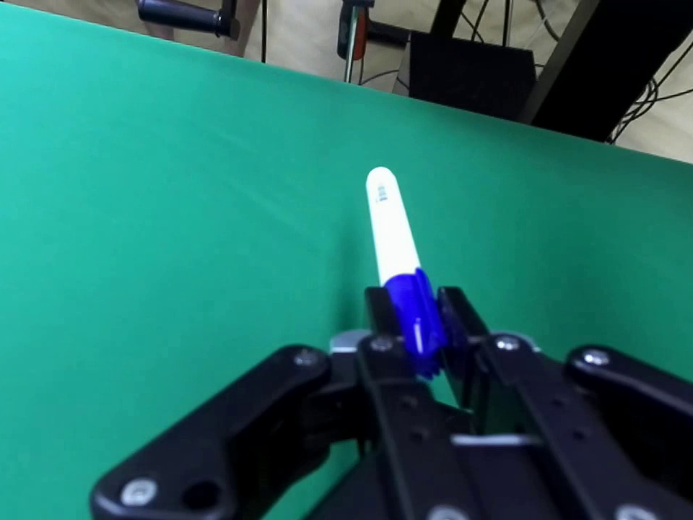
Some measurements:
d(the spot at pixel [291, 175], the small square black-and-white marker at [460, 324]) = no small square black-and-white marker in view
blue marker pixel = [391, 224]
